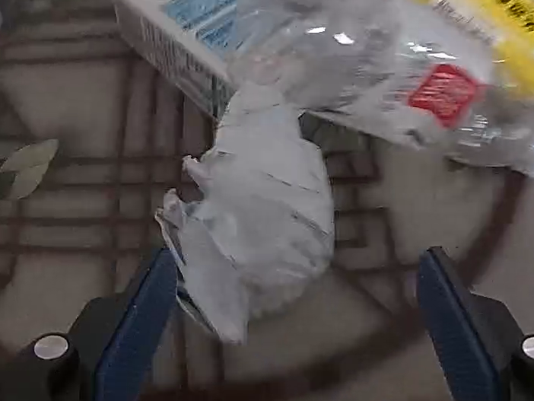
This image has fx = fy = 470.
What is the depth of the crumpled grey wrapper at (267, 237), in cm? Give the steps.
Real size ≈ 5.8 cm
Edge pixels: (202, 155), (306, 286)
Apparent size = √((306 − 202)² + (286 − 155)²) = 167 px
Depth = focal length × real size ÷ apparent size = 470 × 5.8 ÷ 167 = 16.3 cm
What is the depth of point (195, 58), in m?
0.20
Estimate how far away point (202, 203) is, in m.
0.15
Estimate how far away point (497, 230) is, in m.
0.21
